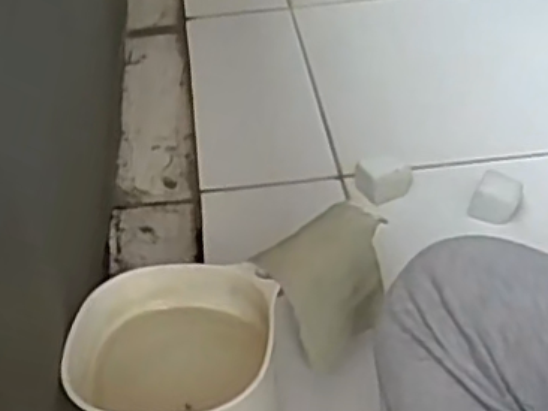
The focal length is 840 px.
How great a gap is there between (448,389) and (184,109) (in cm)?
61.2

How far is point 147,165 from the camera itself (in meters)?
0.925

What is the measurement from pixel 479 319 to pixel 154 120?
0.593 m

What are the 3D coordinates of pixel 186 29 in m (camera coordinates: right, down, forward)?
(-0.119, -0.241, 1.145)

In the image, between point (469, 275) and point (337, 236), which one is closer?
point (469, 275)

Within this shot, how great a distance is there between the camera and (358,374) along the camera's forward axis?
0.689 m

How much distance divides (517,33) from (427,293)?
79.3cm

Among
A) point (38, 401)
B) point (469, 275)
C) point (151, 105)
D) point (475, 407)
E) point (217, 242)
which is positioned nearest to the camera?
point (475, 407)

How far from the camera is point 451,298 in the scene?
501mm

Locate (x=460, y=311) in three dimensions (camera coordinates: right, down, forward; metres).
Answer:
(0.104, 0.060, 0.491)

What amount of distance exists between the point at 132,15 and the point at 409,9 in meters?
0.390

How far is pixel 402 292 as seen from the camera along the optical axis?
532mm

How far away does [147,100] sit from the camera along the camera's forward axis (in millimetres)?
1028

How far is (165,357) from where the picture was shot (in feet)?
2.109

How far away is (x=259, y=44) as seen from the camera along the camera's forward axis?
1.125m

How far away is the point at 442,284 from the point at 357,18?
779 millimetres

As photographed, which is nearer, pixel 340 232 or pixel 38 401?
pixel 38 401

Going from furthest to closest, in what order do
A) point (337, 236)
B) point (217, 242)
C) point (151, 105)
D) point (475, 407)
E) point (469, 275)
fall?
point (151, 105) > point (217, 242) > point (337, 236) > point (469, 275) > point (475, 407)

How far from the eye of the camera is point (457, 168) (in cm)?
88.4

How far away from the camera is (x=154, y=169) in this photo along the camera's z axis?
3.029 ft

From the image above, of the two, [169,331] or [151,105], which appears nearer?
[169,331]

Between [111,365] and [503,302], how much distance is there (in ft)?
0.955

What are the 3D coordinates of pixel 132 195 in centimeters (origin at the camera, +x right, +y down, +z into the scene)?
(-15.1, -1.1, 89.1)
